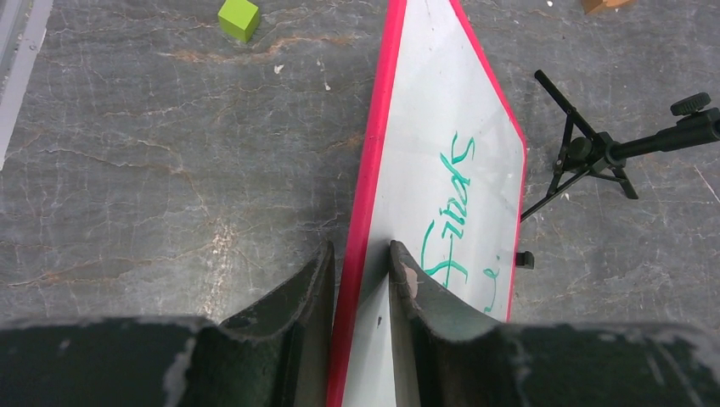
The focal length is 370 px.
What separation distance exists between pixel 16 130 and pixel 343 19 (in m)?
0.288

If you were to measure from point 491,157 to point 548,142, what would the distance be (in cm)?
17.7

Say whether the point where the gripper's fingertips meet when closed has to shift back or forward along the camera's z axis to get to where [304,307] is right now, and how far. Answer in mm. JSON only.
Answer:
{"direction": "back", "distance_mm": 65}

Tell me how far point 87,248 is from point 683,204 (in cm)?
63.2

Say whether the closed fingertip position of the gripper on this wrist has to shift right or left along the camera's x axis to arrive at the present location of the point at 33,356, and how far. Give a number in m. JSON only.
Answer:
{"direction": "left", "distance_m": 0.027}

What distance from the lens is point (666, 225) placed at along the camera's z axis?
438 mm

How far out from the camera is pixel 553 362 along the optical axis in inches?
1.24

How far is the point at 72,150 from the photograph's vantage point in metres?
0.291

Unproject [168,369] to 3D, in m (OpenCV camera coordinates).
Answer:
(-0.017, 0.014, 0.031)

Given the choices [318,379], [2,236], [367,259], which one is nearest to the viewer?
[318,379]

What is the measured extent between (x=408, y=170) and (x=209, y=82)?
24.3 cm

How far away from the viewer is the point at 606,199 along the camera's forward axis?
0.418 m

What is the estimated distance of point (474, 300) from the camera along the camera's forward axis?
0.835ft

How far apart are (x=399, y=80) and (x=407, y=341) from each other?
106 millimetres

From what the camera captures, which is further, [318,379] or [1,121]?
[1,121]

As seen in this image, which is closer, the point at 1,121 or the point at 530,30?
the point at 1,121

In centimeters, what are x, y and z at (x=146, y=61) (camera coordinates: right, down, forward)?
(-18.7, -12.3, 31.0)

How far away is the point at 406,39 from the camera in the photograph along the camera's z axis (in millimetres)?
152

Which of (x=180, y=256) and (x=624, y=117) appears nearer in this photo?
(x=180, y=256)

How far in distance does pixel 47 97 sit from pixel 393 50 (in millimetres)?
304

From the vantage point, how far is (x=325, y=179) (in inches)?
13.37

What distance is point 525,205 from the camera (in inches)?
15.33

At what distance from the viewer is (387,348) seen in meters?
0.157

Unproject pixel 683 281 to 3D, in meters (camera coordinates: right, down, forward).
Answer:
(0.381, 0.093, 0.436)

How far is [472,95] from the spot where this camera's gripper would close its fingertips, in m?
0.134

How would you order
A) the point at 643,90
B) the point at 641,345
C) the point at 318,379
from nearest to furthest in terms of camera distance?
the point at 641,345 → the point at 318,379 → the point at 643,90

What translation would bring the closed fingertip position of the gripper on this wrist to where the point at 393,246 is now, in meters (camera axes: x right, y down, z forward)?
(0.012, -0.003, -0.014)
